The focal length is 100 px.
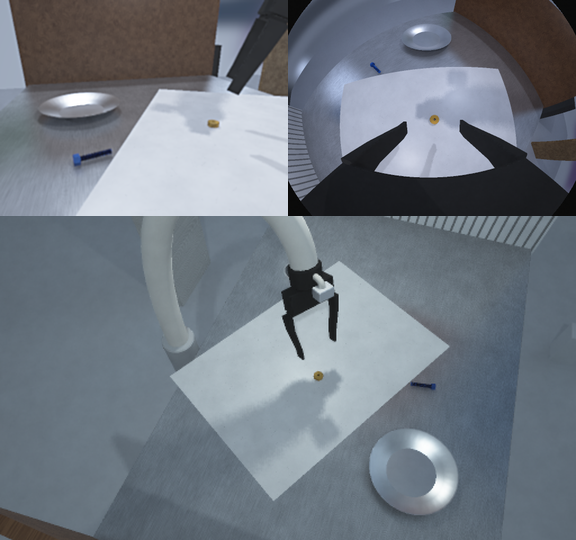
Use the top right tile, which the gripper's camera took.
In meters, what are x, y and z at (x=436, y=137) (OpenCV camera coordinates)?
(0.011, 0.080, 0.257)

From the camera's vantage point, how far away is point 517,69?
347 millimetres

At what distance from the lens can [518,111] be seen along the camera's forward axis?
29.3cm

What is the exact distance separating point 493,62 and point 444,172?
444 millimetres

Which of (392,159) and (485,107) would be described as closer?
(392,159)

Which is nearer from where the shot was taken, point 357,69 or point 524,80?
point 357,69

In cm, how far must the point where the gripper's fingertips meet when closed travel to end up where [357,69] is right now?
37.0

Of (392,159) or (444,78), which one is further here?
(444,78)

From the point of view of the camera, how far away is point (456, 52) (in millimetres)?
333

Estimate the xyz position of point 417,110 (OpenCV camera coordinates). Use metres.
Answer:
(-0.039, 0.007, 0.272)

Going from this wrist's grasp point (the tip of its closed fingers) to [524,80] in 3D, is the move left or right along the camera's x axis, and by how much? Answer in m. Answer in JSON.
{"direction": "right", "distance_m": 0.459}

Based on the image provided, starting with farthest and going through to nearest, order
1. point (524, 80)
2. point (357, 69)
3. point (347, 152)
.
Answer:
1. point (524, 80)
2. point (357, 69)
3. point (347, 152)

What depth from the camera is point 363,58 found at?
31.0 centimetres

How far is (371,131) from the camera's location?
0.250 meters

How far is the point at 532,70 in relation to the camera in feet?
0.987

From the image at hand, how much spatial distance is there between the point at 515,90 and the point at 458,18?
1.690ft

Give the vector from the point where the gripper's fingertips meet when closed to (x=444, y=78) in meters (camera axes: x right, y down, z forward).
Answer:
(0.035, -0.126, 0.132)

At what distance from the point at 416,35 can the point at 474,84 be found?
30.6cm

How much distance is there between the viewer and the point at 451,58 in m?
0.324

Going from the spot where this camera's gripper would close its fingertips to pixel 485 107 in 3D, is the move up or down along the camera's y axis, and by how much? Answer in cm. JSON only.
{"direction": "up", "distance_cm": 3.3}

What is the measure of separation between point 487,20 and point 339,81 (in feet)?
2.571

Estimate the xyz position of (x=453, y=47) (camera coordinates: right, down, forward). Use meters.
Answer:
(0.086, -0.242, 0.340)

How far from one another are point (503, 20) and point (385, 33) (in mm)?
588

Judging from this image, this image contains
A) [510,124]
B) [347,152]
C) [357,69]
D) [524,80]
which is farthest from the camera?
[524,80]

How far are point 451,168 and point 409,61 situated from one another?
0.357 metres

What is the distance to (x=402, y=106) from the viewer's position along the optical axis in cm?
27.2

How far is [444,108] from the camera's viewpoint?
277 millimetres
